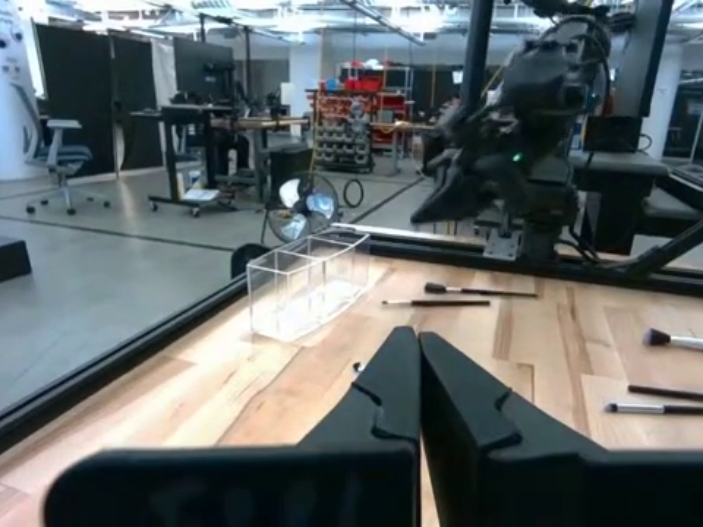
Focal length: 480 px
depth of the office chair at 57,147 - 3.66 m
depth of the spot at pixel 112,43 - 3.79 m
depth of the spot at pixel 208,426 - 0.32 m
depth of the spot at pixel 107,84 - 3.89 m
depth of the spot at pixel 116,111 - 3.92 m
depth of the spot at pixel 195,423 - 0.32 m
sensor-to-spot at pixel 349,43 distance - 3.83 m
